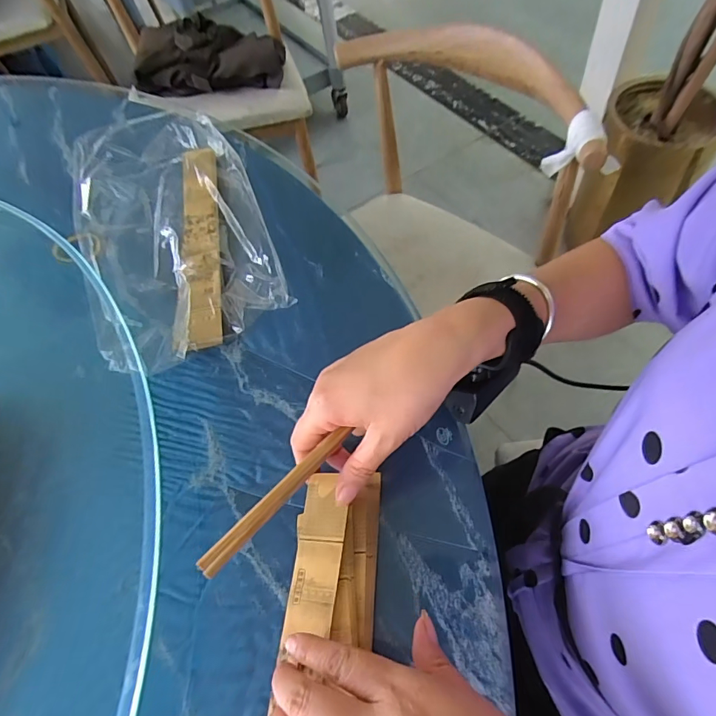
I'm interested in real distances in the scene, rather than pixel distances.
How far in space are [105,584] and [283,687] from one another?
6.80 inches

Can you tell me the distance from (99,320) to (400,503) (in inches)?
11.65

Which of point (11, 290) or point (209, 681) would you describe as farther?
point (11, 290)

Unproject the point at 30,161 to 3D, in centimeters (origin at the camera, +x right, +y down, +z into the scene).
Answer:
(-37.8, -22.6, 60.0)

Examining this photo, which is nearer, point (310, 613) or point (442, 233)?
point (310, 613)

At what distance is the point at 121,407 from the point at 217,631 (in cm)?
18.6

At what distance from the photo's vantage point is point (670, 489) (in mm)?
199

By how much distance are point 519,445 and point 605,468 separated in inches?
15.65

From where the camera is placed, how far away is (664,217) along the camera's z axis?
0.957 ft

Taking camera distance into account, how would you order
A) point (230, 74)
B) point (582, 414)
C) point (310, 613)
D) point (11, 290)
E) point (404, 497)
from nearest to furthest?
point (310, 613) < point (404, 497) < point (11, 290) < point (582, 414) < point (230, 74)

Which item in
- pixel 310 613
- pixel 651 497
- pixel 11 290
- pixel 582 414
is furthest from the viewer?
pixel 582 414

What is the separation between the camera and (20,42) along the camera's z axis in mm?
1801

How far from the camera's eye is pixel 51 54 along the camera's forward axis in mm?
1998

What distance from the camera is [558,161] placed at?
2.014 ft

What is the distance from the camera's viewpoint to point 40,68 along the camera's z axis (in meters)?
2.024

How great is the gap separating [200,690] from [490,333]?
0.287 metres

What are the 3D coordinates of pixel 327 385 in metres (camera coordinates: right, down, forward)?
(-0.016, 0.018, 0.271)

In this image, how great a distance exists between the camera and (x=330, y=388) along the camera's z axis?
268mm

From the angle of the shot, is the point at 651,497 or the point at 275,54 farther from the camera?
the point at 275,54

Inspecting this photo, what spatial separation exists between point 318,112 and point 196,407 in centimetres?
173.1

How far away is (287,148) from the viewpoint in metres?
1.257

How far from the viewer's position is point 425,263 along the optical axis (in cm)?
82.0

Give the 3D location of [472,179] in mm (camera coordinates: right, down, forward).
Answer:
(409, -610, 1545)
